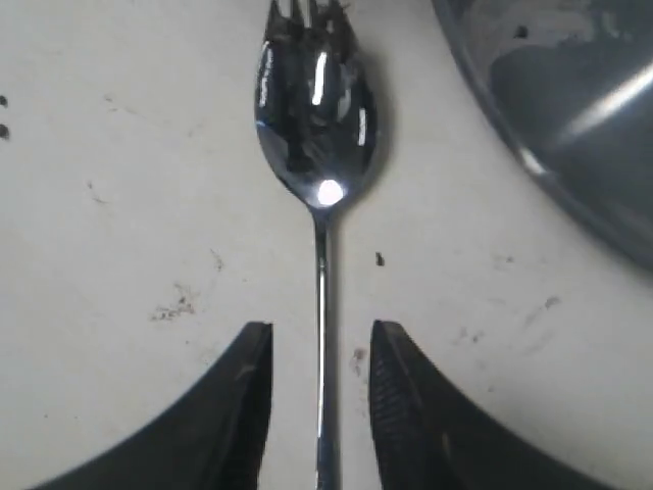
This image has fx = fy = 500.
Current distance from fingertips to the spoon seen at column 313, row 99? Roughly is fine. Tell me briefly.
The distance separating the spoon seen at column 313, row 99 from the fingertips is 0.07 metres.

